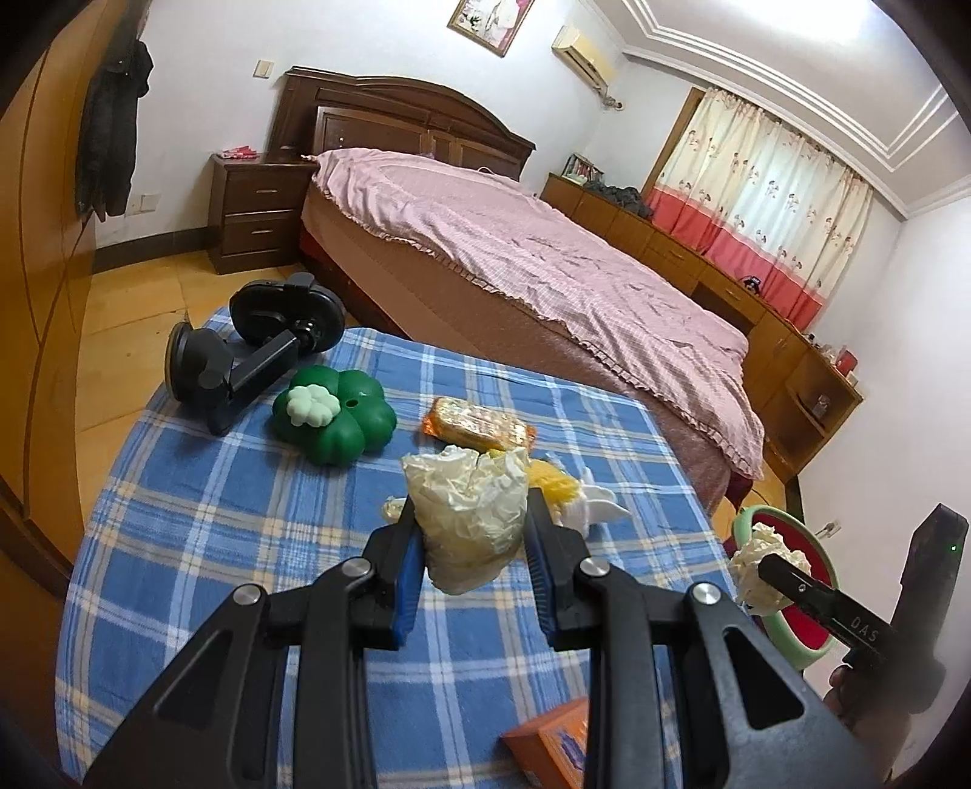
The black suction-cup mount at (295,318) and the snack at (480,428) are 18.8cm apart.
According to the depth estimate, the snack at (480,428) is 31.4cm from the camera.
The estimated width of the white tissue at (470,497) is 3.1cm.
